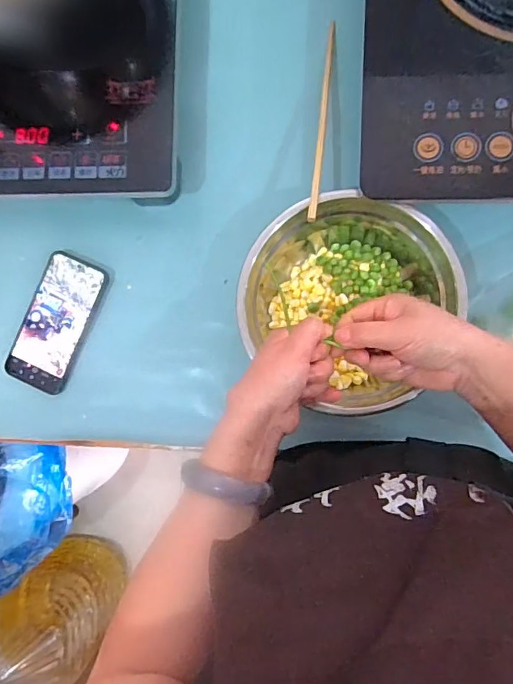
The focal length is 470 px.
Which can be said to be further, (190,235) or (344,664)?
(190,235)

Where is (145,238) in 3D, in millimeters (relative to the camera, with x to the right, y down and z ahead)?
(-129, -120, 550)

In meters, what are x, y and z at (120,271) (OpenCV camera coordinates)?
(-0.158, -0.081, 0.548)

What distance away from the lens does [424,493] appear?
0.937 ft

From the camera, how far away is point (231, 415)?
358mm

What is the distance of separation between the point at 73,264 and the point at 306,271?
0.266 meters

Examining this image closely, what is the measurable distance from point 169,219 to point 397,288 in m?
0.268

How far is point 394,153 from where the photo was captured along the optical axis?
44.5cm

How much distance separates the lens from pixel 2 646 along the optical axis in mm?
1135

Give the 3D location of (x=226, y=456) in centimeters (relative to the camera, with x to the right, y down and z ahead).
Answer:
(-2.3, 8.5, 35.0)

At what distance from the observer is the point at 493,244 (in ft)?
1.673

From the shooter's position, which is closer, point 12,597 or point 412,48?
point 412,48

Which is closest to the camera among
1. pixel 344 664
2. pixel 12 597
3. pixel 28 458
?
pixel 344 664

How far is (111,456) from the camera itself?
1.201 m

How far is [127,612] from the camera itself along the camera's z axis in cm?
32.5

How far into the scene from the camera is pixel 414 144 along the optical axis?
44.3 centimetres

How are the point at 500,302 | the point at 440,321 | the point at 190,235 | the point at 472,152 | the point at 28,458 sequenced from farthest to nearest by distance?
1. the point at 28,458
2. the point at 190,235
3. the point at 500,302
4. the point at 472,152
5. the point at 440,321

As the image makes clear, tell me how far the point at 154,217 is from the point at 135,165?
0.250ft

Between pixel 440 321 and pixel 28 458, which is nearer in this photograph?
pixel 440 321

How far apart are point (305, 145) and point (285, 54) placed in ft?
0.355

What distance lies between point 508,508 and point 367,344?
162 millimetres

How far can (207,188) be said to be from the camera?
1.787 feet

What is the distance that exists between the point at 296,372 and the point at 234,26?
1.442 feet
